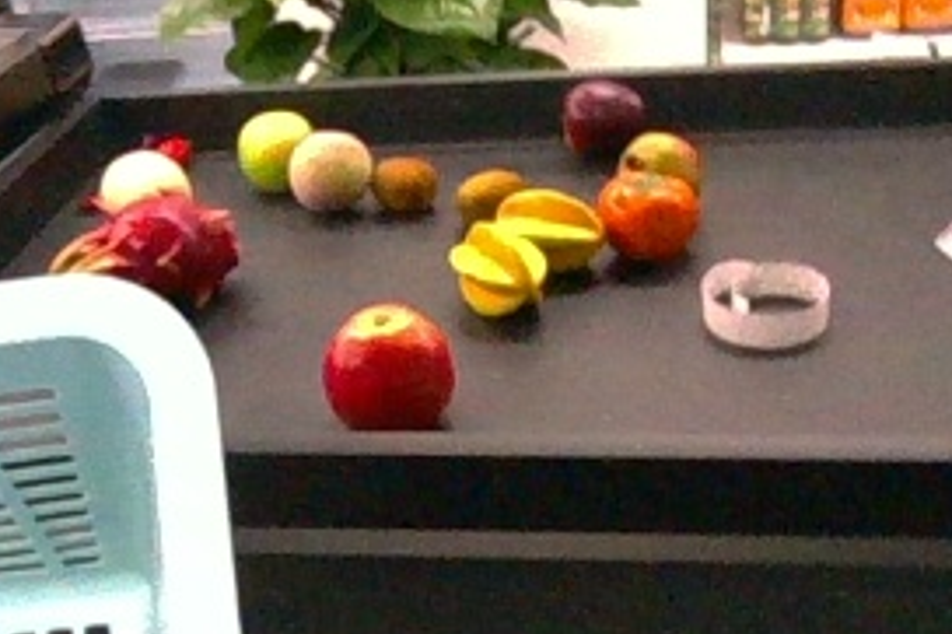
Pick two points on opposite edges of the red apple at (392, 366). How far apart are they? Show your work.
True span ≈ 9.2 cm
Endpoints: (323, 366), (453, 366)
Span in the image = 453 − 323 = 130 px
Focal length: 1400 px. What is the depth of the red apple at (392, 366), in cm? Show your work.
Depth = focal length × true span / span in the image = 1400 × 9.2 / 130 = 99.1 cm
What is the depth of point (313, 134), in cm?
140.5
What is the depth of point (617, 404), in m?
1.021
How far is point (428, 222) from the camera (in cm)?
133.7
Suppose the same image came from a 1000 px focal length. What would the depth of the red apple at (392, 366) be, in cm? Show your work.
Depth = focal length × true span / span in the image = 1000 × 9.2 / 130 = 70.8 cm
